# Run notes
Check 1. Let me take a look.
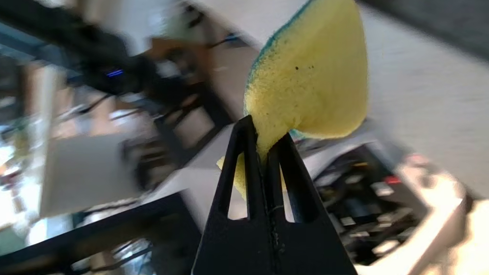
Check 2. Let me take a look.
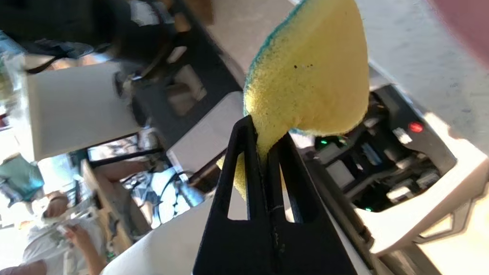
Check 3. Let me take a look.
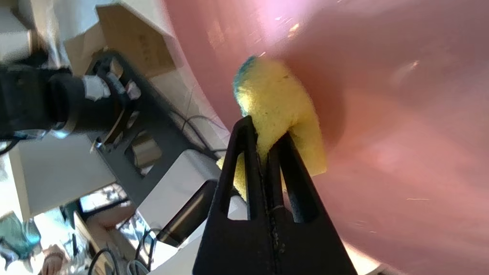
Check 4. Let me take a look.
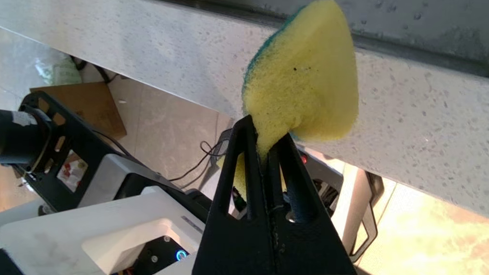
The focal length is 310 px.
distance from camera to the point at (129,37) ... 38.6 cm
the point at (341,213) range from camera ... 95.3 cm
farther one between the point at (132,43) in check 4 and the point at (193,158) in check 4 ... The point at (193,158) in check 4
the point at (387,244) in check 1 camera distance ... 96.8 cm
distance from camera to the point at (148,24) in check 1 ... 203.7 cm
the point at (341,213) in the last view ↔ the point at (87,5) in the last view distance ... 84.8 cm
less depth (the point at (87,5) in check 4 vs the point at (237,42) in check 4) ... The point at (237,42) in check 4
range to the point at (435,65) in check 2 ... 22.6 cm
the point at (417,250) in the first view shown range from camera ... 90.4 cm
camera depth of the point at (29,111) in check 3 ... 34.1 cm
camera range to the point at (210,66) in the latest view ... 33.9 cm
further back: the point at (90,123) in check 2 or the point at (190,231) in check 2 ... The point at (90,123) in check 2
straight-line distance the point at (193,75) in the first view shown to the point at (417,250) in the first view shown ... 80.6 cm
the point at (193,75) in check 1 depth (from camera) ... 57.2 cm
